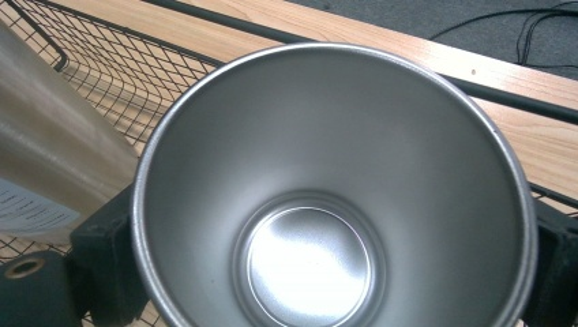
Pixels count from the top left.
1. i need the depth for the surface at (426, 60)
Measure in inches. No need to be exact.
10
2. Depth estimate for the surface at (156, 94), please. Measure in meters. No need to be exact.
0.24
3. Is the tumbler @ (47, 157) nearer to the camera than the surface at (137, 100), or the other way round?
tumbler @ (47, 157)
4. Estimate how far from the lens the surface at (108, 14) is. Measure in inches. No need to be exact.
12
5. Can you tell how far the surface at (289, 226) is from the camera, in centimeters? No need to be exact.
12
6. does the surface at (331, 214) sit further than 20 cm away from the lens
no
